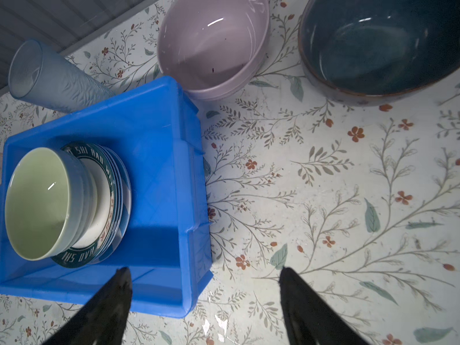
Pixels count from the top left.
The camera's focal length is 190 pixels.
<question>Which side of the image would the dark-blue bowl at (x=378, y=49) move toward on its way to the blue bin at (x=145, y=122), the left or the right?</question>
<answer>left</answer>
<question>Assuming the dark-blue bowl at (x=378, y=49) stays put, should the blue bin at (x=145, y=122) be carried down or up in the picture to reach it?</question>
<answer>up</answer>
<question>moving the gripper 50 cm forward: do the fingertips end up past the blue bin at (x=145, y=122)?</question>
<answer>Yes.</answer>
